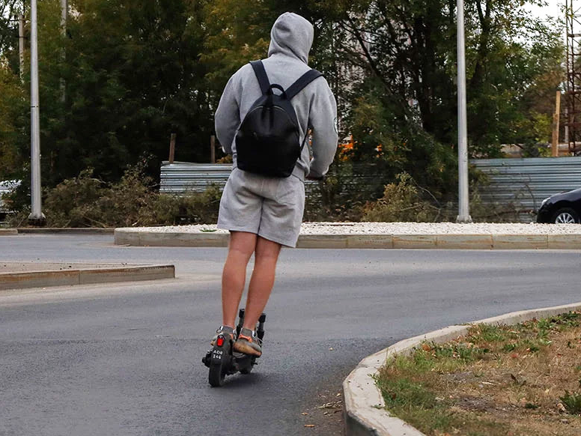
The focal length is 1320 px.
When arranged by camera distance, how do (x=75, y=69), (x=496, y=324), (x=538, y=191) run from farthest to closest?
1. (x=75, y=69)
2. (x=538, y=191)
3. (x=496, y=324)

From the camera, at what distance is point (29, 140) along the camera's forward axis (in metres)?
35.9

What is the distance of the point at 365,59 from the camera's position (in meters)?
33.7

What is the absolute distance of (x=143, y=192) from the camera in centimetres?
3173

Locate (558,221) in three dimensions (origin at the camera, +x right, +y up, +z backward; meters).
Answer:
(5.52, -0.07, -26.92)

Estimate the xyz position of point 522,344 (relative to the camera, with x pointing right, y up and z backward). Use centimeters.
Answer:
(133, -73, -756)

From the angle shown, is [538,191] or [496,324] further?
[538,191]

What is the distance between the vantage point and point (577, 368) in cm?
657

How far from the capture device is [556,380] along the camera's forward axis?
6291 millimetres

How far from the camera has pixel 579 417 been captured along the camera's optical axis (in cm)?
536

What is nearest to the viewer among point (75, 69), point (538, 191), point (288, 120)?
point (288, 120)

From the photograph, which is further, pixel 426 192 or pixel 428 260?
pixel 426 192

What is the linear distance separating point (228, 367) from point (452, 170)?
25166 mm

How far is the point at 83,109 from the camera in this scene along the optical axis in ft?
123

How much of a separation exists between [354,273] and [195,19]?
2597 cm

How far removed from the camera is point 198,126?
1584 inches

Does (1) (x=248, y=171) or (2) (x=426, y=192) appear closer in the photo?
(1) (x=248, y=171)

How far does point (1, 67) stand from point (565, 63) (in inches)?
1178

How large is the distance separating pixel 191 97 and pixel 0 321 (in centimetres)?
3086

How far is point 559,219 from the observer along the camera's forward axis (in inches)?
1057

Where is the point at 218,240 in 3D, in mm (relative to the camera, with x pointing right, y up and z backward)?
(-1198, -378, -21869)

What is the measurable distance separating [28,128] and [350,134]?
9.50 m

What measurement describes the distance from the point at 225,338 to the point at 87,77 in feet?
102
